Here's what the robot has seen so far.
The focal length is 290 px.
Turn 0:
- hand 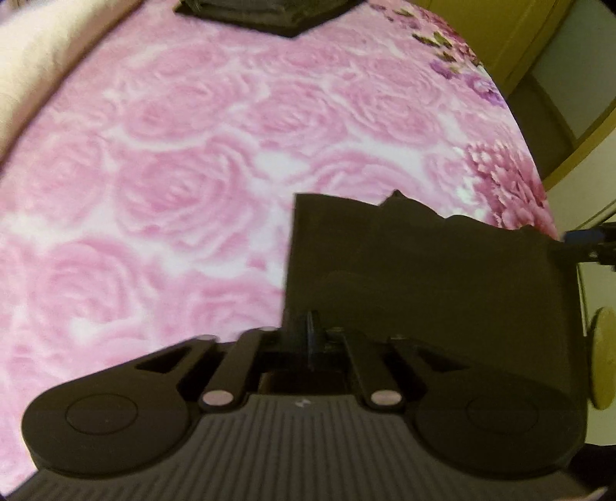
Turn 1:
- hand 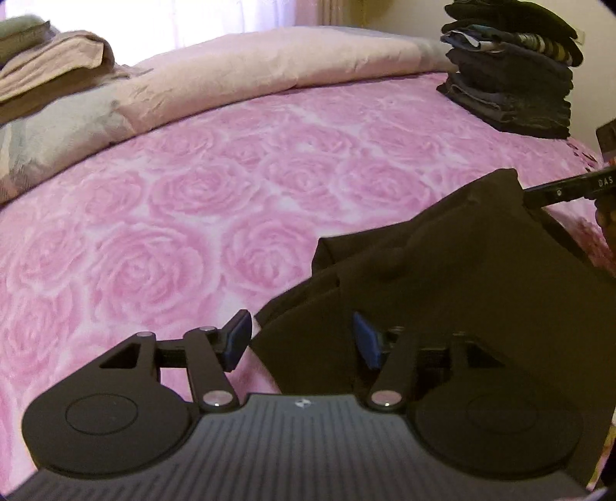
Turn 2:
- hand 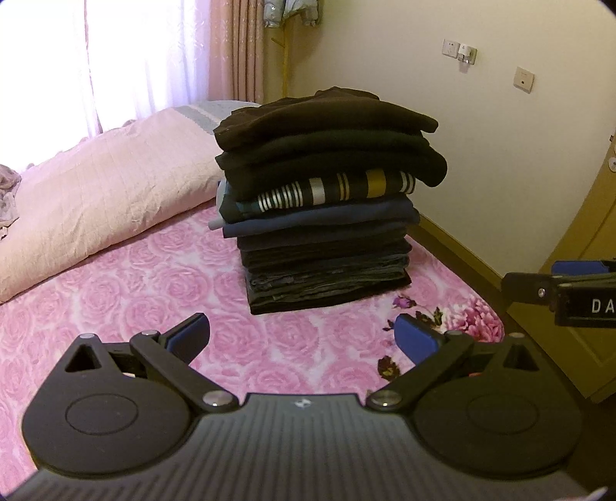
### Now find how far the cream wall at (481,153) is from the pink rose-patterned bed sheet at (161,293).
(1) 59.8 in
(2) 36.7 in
(1)

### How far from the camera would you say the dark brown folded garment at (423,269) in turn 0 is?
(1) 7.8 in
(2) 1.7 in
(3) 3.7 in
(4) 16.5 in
(1)

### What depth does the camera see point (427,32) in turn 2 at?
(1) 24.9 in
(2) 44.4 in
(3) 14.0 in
(2)

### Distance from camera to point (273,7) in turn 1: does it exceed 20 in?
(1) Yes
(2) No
(1)

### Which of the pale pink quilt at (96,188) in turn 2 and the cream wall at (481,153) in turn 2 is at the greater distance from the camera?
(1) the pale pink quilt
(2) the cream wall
(2)

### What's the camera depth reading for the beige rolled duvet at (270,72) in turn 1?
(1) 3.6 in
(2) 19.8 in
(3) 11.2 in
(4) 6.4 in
(2)

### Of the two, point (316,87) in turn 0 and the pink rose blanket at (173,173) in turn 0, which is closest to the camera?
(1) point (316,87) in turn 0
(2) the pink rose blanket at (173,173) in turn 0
(2)

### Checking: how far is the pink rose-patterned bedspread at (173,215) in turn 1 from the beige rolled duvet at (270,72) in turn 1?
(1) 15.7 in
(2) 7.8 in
(1)

